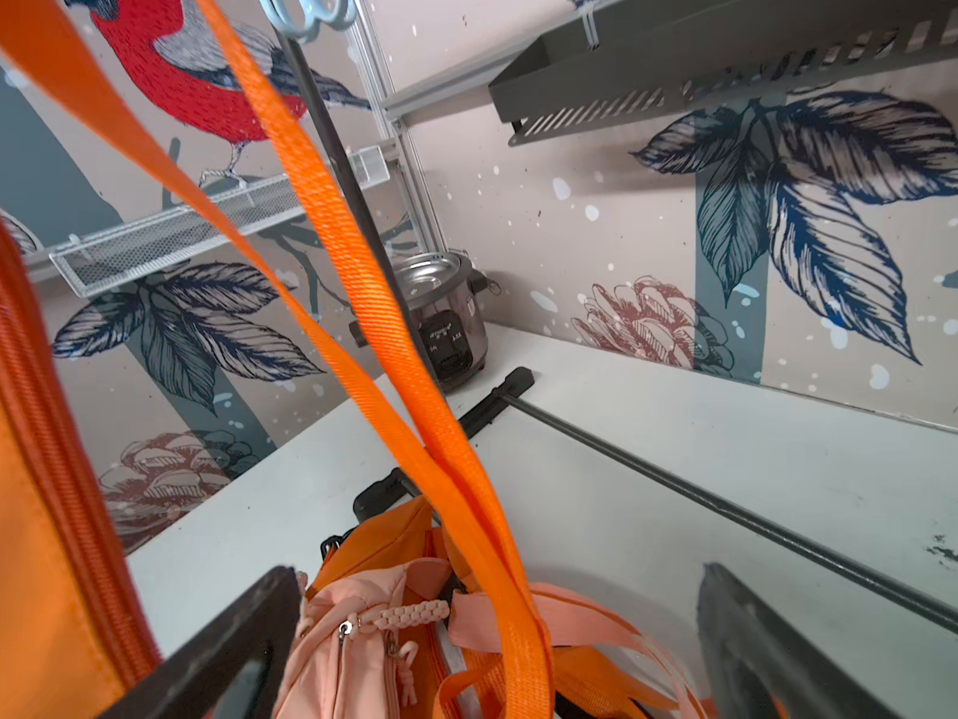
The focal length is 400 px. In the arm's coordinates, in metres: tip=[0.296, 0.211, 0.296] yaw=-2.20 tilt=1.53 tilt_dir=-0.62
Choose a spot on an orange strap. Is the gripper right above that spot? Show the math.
Orange strap: at (26, 31)
Spot straight below the gripper: (503, 598)
Offset right in the image: about -0.072 m
Offset up in the image: about 0.045 m
Image right, in the arm's axes = (cos(yaw), sin(yaw)) = (cos(-2.20), sin(-2.20)) = (-0.589, -0.808)
Image up, in the arm's axes = (-sin(yaw), cos(yaw)) = (0.808, -0.589)
Move = offset right * image right + offset up * image up = -0.072 * (-0.589, -0.808) + 0.045 * (0.808, -0.589) = (0.079, 0.032) m
Goal = tip + move = (0.296, 0.211) + (0.079, 0.032) = (0.375, 0.243) m
Length of the move = sqrt(0.079^2 + 0.032^2) = 0.085 m
Lined up (within 0.02 m)? 0.085 >= 0.02, so no
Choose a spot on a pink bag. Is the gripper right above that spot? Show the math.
Pink bag: at (349, 662)
Spot straight below the gripper: (503, 598)
Offset right in the image: about -0.161 m
Offset up in the image: about 0.096 m (as if seen from straight overhead; perspective puts the point's pixel below the landing spot)
Image right, in the arm's axes = (cos(yaw), sin(yaw)) = (cos(-2.20), sin(-2.20)) = (-0.589, -0.808)
Image up, in the arm's axes = (-sin(yaw), cos(yaw)) = (0.808, -0.589)
Move = offset right * image right + offset up * image up = -0.161 * (-0.589, -0.808) + 0.096 * (0.808, -0.589) = (0.172, 0.074) m
Goal = tip + move = (0.296, 0.211) + (0.172, 0.074) = (0.468, 0.285) m
Length of the move = sqrt(0.172^2 + 0.074^2) = 0.187 m
Lined up (within 0.02 m)? 0.187 >= 0.02, so no
